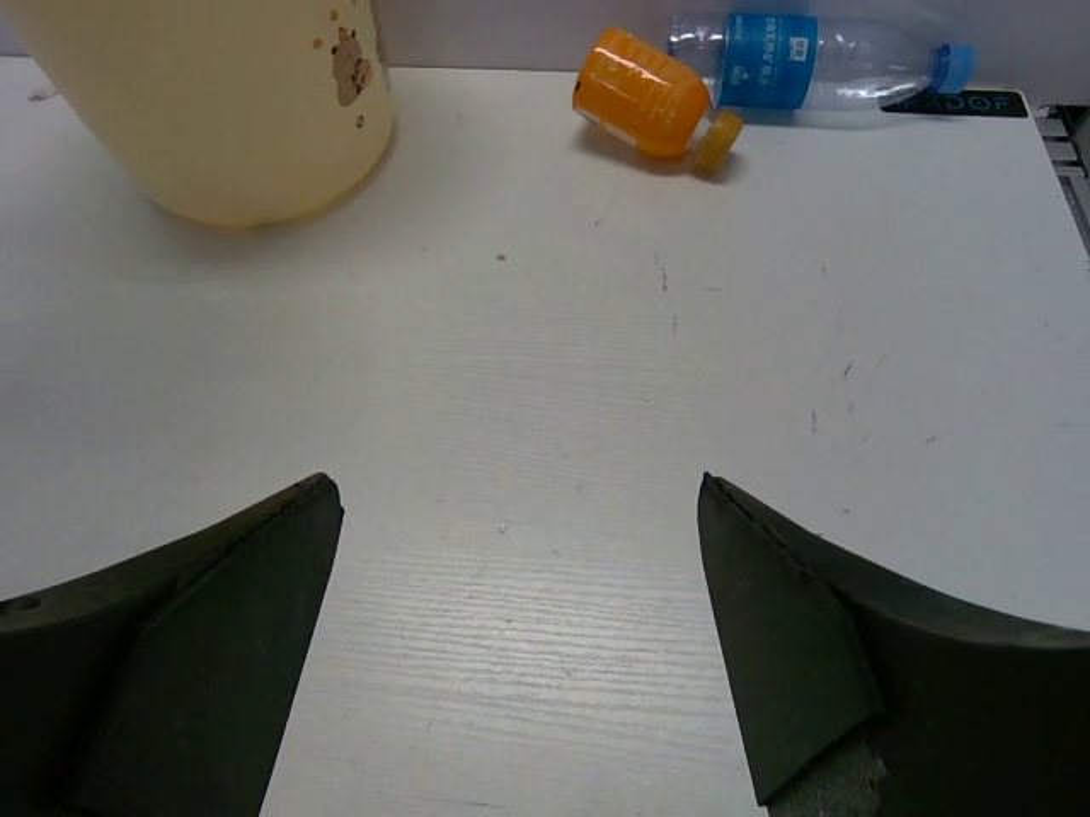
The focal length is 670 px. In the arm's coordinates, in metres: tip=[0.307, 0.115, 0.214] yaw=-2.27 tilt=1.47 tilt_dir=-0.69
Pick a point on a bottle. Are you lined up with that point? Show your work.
Bottle: pixel (644, 97)
Where the gripper would land if lowered vertically: (560, 682)
Gap right in the image: about 0.062 m
Gap up in the image: about 0.367 m
Image right, in the arm's axes = (cos(yaw), sin(yaw)) = (cos(-2.27), sin(-2.27)) = (-0.644, -0.765)
Image up, in the arm's axes = (-sin(yaw), cos(yaw)) = (0.765, -0.644)
Move = gap right * image right + gap up * image up = 0.062 * (-0.644, -0.765) + 0.367 * (0.765, -0.644) = (0.241, -0.284) m
Goal = tip + move = (0.307, 0.115) + (0.241, -0.284) = (0.548, -0.169) m
Distance to move = sqrt(0.241^2 + (-0.284)^2) = 0.372 m
Lined up (within 0.02 m)? 0.372 >= 0.02, so no
